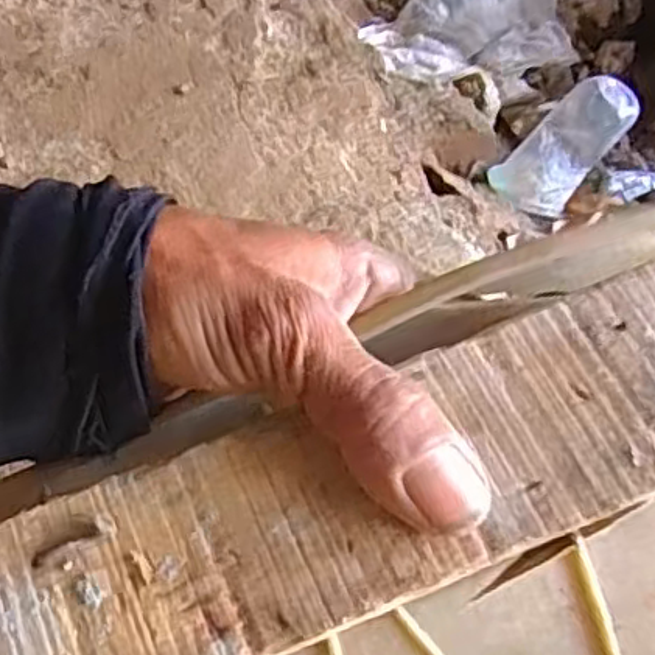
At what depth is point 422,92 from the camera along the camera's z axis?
1.010 m

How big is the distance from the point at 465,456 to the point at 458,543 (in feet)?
0.067

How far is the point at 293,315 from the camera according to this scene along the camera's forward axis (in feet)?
0.689

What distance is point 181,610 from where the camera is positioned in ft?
0.681

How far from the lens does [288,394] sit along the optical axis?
0.211 m

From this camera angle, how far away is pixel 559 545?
0.738ft

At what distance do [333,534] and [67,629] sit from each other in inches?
2.63

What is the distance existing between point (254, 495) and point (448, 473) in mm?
47

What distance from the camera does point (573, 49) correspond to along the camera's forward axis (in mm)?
1156

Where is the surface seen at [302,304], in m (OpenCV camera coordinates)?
(-0.007, -0.006, 0.213)

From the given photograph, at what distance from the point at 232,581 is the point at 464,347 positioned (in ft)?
0.272

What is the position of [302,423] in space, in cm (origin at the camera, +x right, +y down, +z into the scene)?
(-0.7, 2.4, 22.5)

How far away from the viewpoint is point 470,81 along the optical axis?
1.056 meters

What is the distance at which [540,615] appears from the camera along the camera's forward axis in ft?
0.816

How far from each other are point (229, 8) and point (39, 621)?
2.953 feet

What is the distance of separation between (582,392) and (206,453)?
9.5 cm

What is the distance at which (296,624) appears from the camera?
20.7cm

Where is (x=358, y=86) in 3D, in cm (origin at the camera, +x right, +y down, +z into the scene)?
(3.3, -26.9, 96.3)
